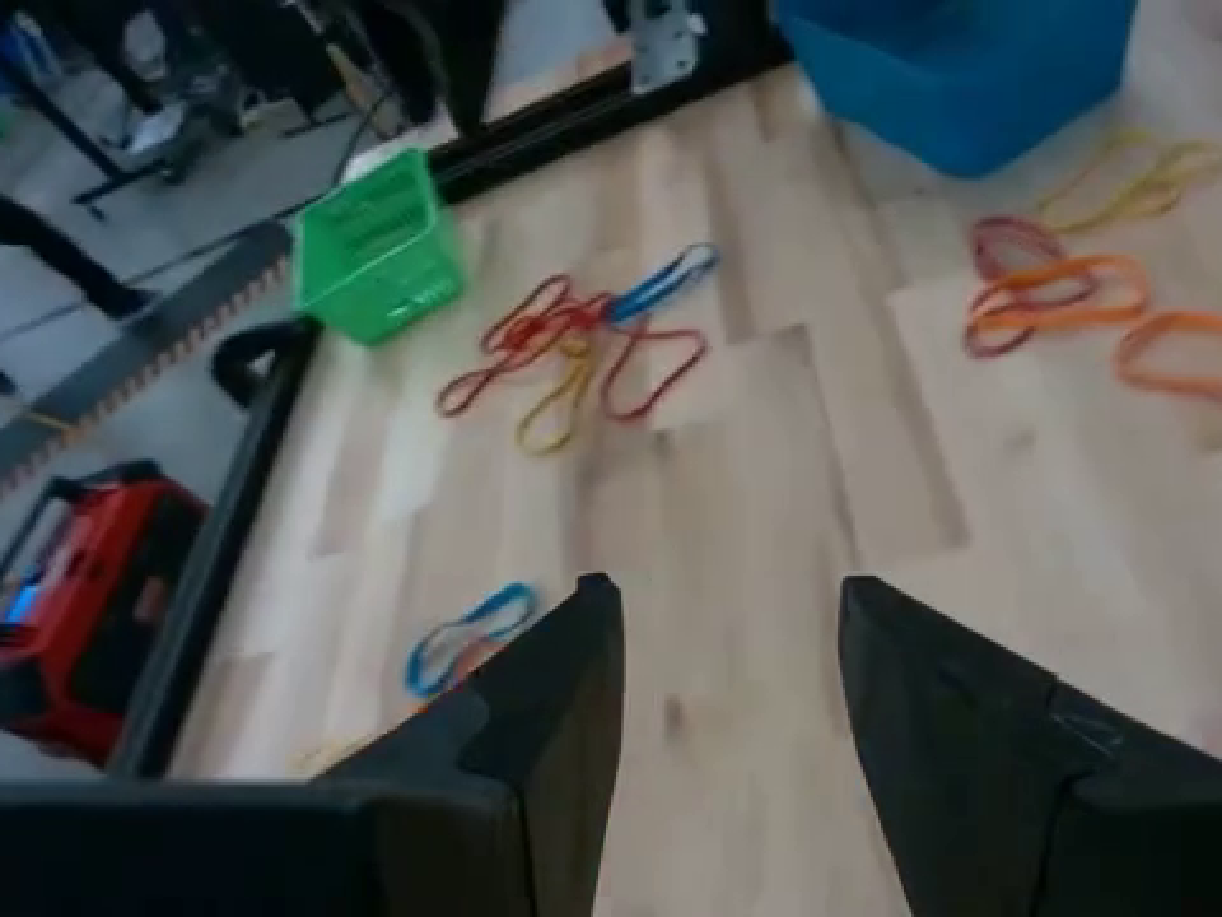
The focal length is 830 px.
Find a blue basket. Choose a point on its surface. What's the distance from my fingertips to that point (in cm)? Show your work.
Where the fingertips would meet: pixel (735, 610), depth ≈ 11.0 cm
Blue basket: pixel (961, 75), depth ≈ 39.7 cm
Ahead = object depth - fingertip depth = 39.7 - 11.0 = 28.7 cm
Right of the fingertips ≈ 13.6 cm
Down from the fingertips ≈ -20.9 cm
Distance = sqrt(ahead^2 + right^2 + down^2) = sqrt(28.7^2 + 13.6^2 + (-20.9)^2) = 38.0 cm
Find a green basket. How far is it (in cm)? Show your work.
Location: (393, 284)
Opposite edges: (299, 299), (447, 214)
Apparent span = sqrt((447 - 299)^2 + (299 - 214)^2) = 171 px
Physical span ≈ 12.2 cm
Distance from the camera = focal length * physical span / apparent span = 830 * 12.2 / 171 = 59.2 cm
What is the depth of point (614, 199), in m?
0.577
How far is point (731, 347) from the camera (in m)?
0.439
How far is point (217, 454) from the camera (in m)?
2.241
